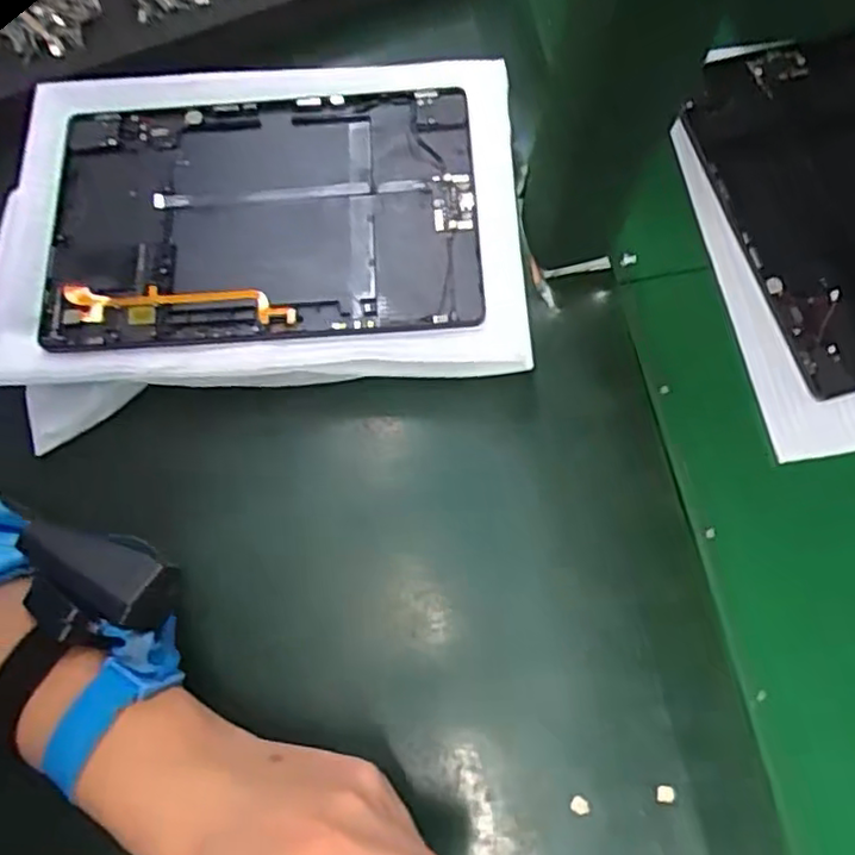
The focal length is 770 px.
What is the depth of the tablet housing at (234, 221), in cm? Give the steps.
Edges: (53, 232), (477, 207)
Physical span ≈ 24.8 cm
Span in the image = √((477 − 53)² + (232 − 207)²) = 425 px
Depth = focal length × physical span / span in the image = 770 × 24.8 / 425 = 44.9 cm
